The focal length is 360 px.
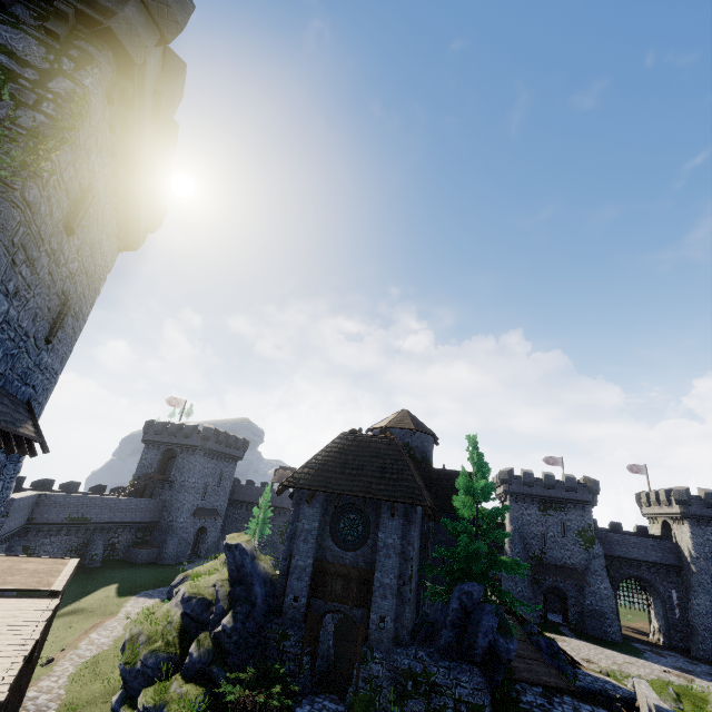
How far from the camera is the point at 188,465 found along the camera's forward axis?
1934 inches

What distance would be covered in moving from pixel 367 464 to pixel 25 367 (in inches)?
535

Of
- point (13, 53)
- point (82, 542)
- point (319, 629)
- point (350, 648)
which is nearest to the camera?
point (13, 53)

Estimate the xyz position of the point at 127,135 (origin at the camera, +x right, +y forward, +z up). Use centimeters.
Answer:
(-740, 1152, 714)

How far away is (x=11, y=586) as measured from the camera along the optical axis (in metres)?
11.4

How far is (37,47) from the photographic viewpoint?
8148 millimetres

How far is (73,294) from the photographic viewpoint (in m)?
12.6

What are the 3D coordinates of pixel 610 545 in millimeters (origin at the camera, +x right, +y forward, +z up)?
(32557, 45594, -24293)

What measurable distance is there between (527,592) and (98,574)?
4738 centimetres

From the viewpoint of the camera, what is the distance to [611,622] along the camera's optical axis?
131 ft

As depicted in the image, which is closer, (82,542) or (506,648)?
(506,648)

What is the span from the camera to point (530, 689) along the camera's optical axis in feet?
44.2

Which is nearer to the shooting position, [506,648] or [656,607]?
[506,648]

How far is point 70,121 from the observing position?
815cm

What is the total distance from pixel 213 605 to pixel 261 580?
224cm

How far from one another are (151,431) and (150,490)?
8.30 meters

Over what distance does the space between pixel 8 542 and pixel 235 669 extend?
30.6 meters

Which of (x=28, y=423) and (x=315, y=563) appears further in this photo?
(x=315, y=563)

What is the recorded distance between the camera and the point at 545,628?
1578 inches

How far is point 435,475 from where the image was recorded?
93.5 feet

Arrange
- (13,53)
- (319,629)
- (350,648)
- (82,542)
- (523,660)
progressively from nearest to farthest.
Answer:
(13,53) < (319,629) < (523,660) < (350,648) < (82,542)

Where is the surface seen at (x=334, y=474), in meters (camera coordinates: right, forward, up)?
(-1.06, 17.41, -5.79)

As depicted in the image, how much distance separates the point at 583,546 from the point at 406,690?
42.1 m
